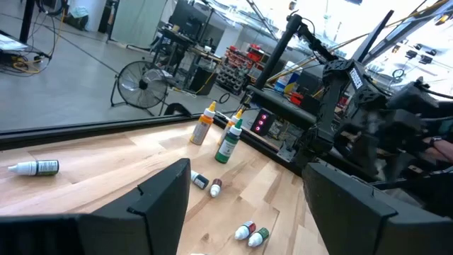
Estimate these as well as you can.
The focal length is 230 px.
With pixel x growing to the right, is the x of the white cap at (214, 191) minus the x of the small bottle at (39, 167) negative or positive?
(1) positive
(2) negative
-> (1)
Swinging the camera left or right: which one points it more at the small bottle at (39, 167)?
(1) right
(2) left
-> (2)
